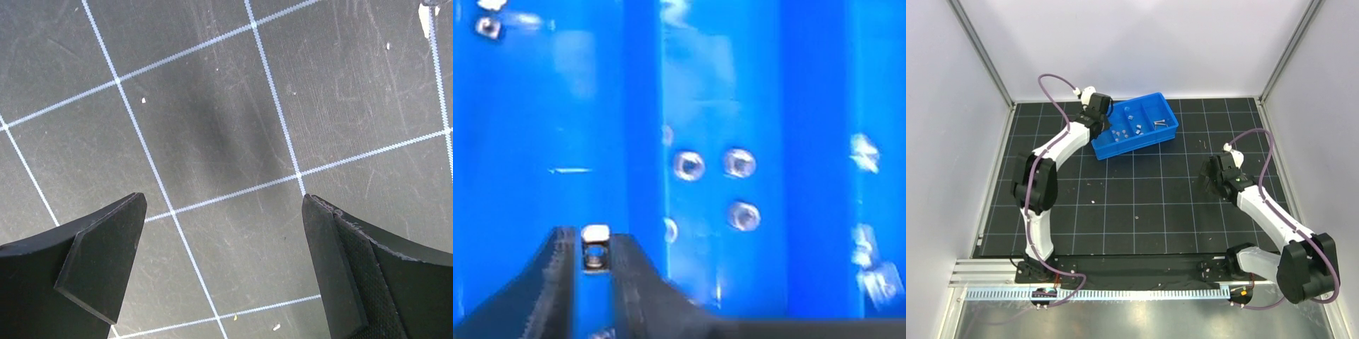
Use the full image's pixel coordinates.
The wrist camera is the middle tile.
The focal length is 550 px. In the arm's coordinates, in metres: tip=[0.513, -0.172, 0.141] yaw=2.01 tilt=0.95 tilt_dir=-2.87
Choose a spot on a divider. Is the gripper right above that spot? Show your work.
Divider: pixel (640, 118)
Going straight down, the gripper lands at: (592, 244)
Gap right in the picture ≈ 0.040 m
Gap up in the picture ≈ 0.048 m
Picture right, in the arm's axes = (cos(yaw), sin(yaw)) = (cos(2.01), sin(2.01)) = (-0.425, 0.905)
Picture up, in the arm's axes = (-sin(yaw), cos(yaw)) = (-0.905, -0.425)
Move = gap right × picture right + gap up × picture up = 0.040 × (-0.425, 0.905) + 0.048 × (-0.905, -0.425) = (-0.060, 0.016) m
Goal = tip + move = (0.513, -0.172) + (-0.060, 0.016) = (0.453, -0.156) m
Distance to move = √((-0.060)² + 0.016²) = 0.062 m
Lined up (within 0.02 m)? 0.062 ≥ 0.02, so no
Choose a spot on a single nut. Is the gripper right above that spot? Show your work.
Single nut: pixel (487, 25)
Going straight down, the gripper lands at: (592, 244)
Gap right in the picture ≈ -0.026 m
Gap up in the picture ≈ 0.093 m
Picture right, in the arm's axes = (cos(yaw), sin(yaw)) = (cos(2.01), sin(2.01)) = (-0.425, 0.905)
Picture up, in the arm's axes = (-sin(yaw), cos(yaw)) = (-0.905, -0.425)
Move = gap right × picture right + gap up × picture up = -0.026 × (-0.425, 0.905) + 0.093 × (-0.905, -0.425) = (-0.073, -0.063) m
Goal = tip + move = (0.513, -0.172) + (-0.073, -0.063) = (0.440, -0.235) m
Distance to move = √((-0.073)² + (-0.063)²) = 0.096 m
Lined up (within 0.02 m)? 0.096 ≥ 0.02, so no
